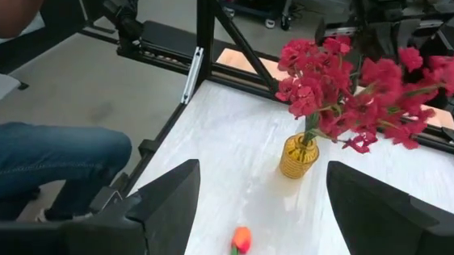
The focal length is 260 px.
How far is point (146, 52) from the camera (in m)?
0.788
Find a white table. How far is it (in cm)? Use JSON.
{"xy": [223, 164], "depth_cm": 57.6}
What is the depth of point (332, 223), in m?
0.518
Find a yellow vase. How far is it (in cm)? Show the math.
Location: (299, 157)
Opposite edges: (283, 147), (312, 165)
Span in the image = sqrt((312 - 283)^2 + (165 - 147)^2) = 34 px
Physical span ≈ 6.8 cm
Distance from the camera = focal length * physical span / span in the image = 260 * 6.8 / 34 = 52.0 cm
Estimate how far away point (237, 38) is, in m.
0.632
